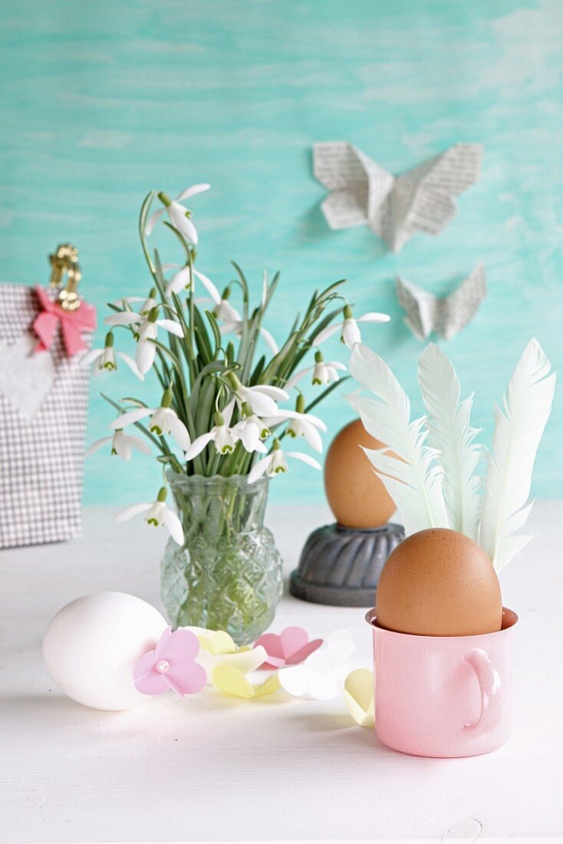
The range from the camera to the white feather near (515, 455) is 51.3 cm.
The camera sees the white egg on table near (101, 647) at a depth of 51.3 cm.
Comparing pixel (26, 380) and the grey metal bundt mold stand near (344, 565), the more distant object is pixel (26, 380).
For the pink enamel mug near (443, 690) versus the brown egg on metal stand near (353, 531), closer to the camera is the pink enamel mug.
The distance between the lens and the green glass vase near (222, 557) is 60.5 cm.
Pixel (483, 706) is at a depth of 48.2 cm.
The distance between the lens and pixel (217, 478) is 60.2 cm.
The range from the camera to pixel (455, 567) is 48.1 cm.
